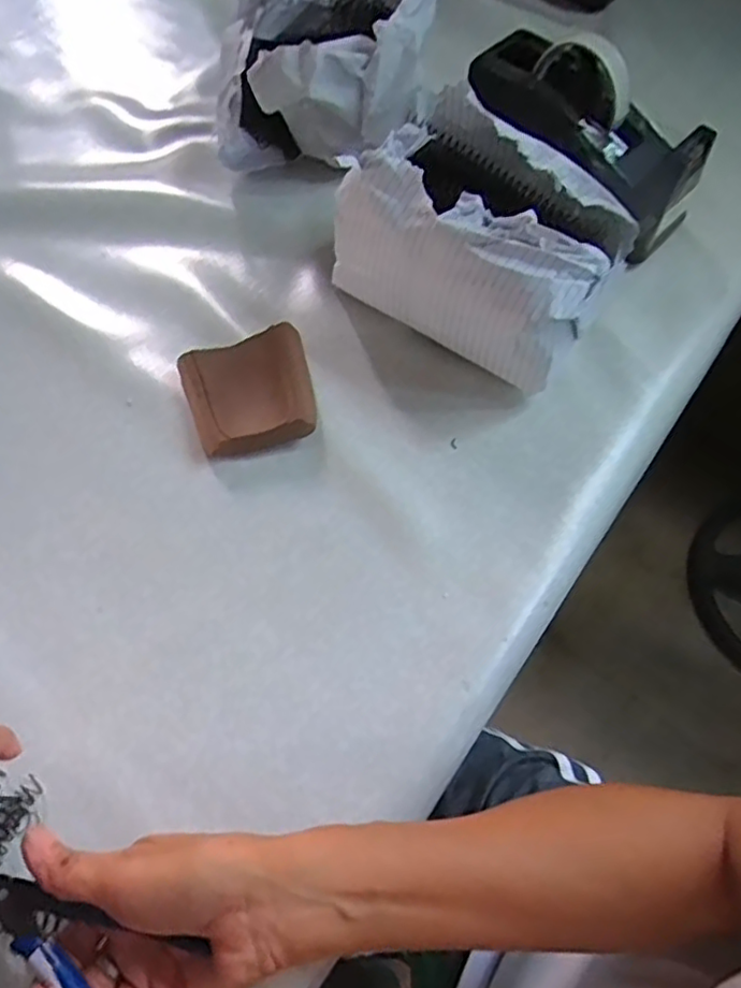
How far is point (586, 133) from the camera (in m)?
0.493
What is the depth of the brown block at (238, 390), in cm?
47.1
